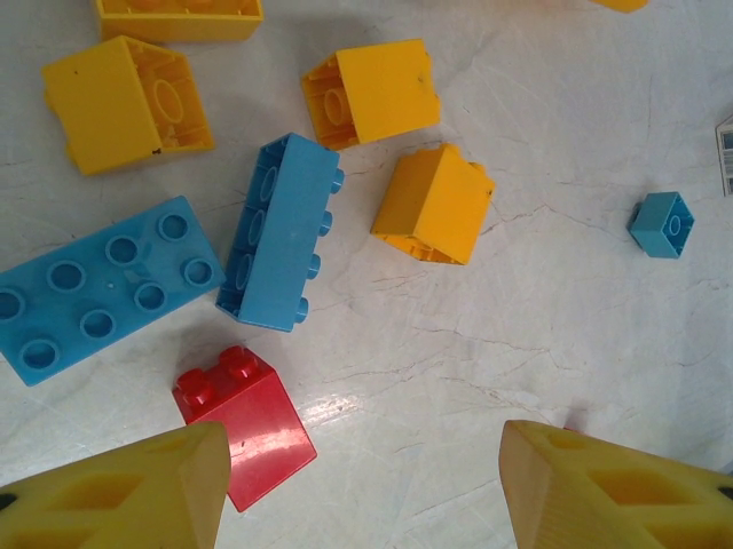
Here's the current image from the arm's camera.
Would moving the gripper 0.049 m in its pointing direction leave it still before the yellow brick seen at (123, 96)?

Yes

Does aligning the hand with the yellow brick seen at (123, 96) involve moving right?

No

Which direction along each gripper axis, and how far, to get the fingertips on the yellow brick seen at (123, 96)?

Left by 0.066 m, up by 0.063 m, forward by 0.064 m

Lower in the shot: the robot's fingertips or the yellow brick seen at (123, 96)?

The robot's fingertips

